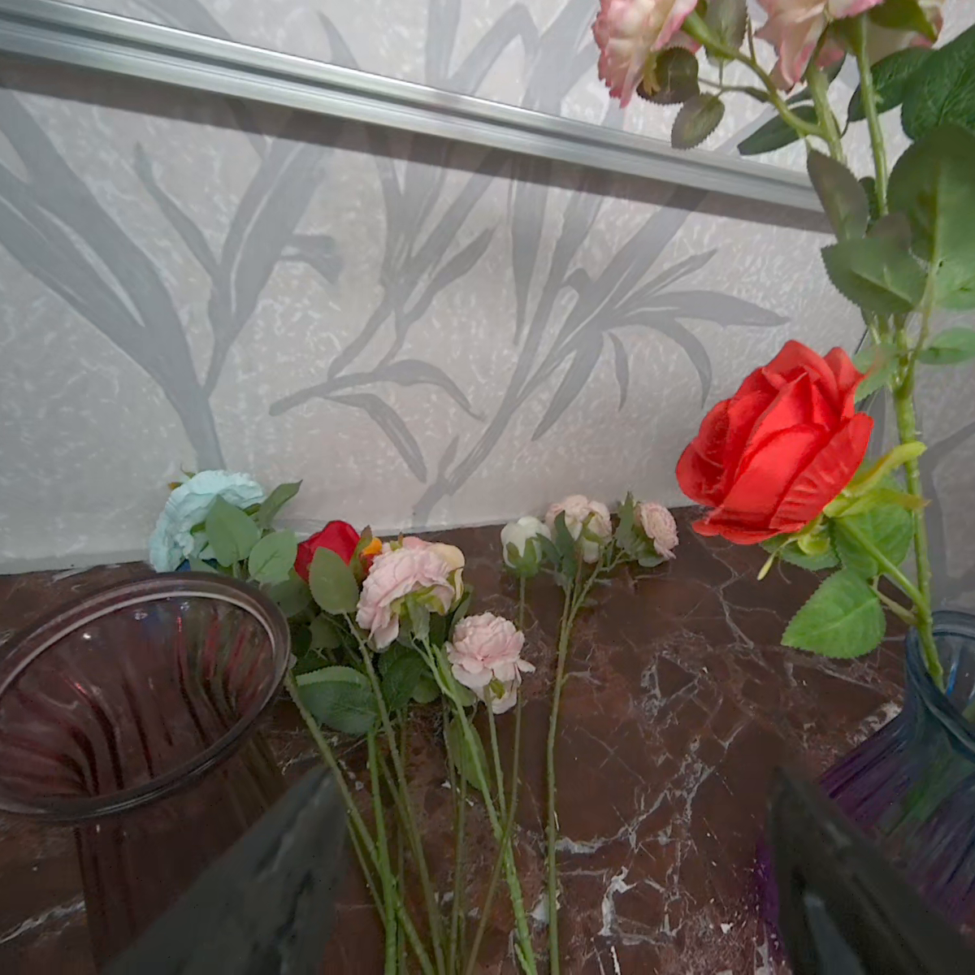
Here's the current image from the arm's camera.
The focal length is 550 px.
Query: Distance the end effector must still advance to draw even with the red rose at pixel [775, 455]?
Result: 10.8 cm
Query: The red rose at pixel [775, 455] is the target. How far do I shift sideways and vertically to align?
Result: right: 7.8 cm, up: 1.3 cm
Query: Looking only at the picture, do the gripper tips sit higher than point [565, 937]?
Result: yes
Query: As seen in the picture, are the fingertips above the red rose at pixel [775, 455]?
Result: no
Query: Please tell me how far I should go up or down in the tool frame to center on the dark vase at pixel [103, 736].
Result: down: 9.6 cm
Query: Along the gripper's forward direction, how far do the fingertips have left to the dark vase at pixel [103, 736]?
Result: 9.6 cm
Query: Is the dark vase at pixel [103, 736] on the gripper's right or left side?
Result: left
